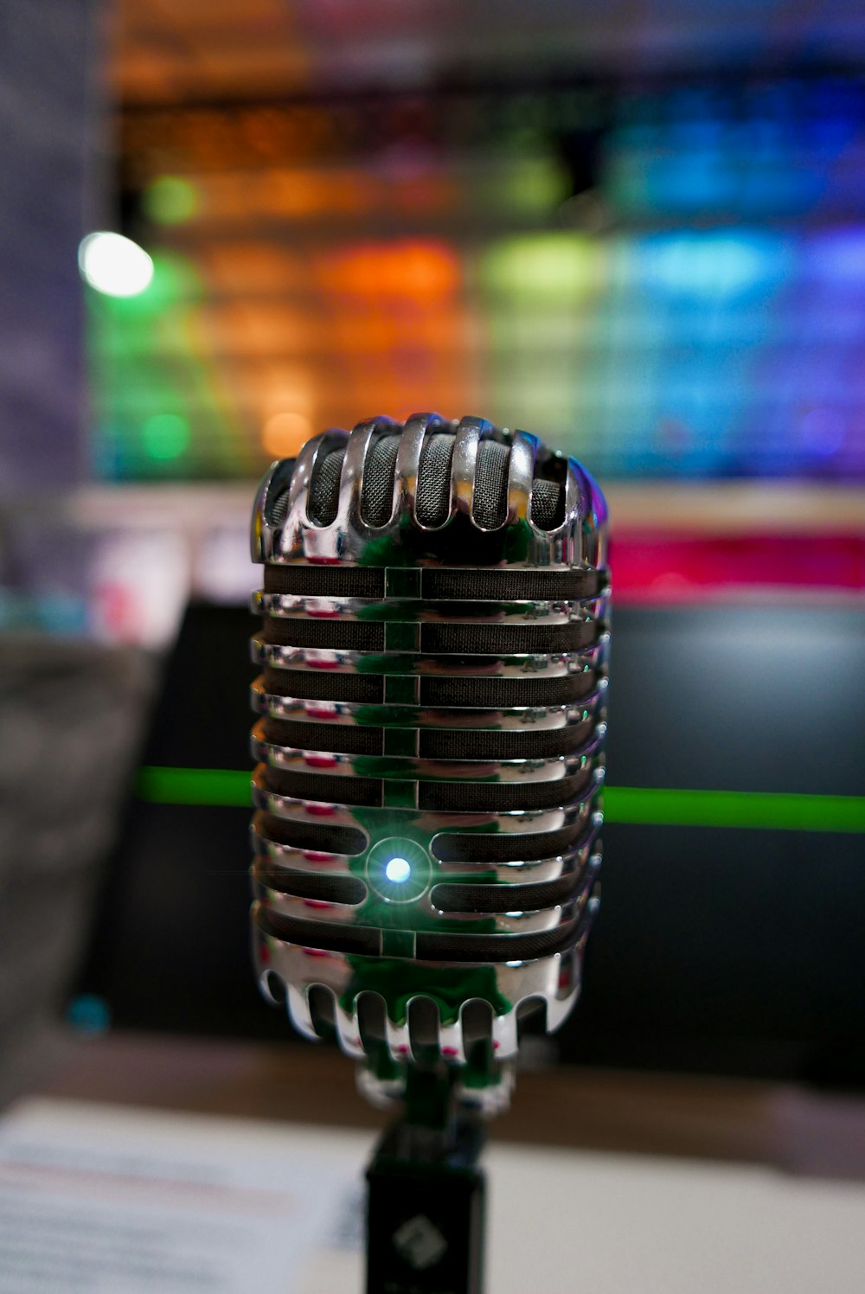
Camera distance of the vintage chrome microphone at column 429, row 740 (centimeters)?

About 29.2 cm.

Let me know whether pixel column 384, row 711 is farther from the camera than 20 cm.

yes

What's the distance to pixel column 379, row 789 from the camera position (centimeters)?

Pixel column 379, row 789 sits about 29.5 cm away.

